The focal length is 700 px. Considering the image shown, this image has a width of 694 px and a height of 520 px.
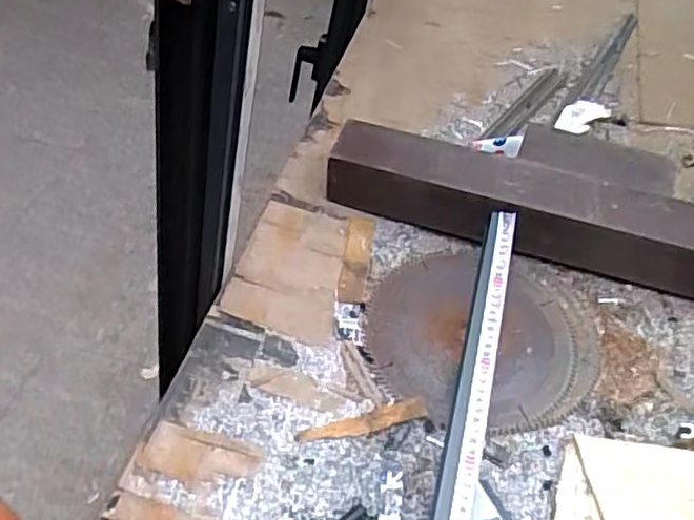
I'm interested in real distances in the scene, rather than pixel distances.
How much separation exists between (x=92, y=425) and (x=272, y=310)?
832mm

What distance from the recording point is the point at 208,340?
756 mm

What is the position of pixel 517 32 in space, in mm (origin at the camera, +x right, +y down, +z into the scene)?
(294, -392, 1178)

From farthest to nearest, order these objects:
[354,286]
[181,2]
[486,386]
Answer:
[354,286] > [486,386] > [181,2]

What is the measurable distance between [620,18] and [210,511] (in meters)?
1.060

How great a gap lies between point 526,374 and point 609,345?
11.7 cm

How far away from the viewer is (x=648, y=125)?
3.425ft

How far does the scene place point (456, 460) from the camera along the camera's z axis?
582 mm

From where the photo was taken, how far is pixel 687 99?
108.3 cm

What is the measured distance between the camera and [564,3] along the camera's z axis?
123.7 centimetres

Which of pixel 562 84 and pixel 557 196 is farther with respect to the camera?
pixel 562 84

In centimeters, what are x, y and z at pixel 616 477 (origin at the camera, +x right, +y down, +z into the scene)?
(26.9, 21.7, 70.0)

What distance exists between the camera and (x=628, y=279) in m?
0.853

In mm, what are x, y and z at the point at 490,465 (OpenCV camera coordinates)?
(144, 206, 704)

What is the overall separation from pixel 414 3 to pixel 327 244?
0.565 m

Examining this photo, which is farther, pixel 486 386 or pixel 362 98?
pixel 362 98

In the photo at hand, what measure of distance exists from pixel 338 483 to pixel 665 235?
46.5 centimetres

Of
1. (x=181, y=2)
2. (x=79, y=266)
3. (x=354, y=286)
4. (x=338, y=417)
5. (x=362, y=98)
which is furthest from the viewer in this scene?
(x=79, y=266)

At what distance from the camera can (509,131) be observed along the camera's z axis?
0.994 m

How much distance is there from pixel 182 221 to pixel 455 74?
58.3cm

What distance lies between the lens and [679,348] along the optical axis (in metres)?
0.810

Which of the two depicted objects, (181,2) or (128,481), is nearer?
(181,2)

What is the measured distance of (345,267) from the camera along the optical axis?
0.839 metres
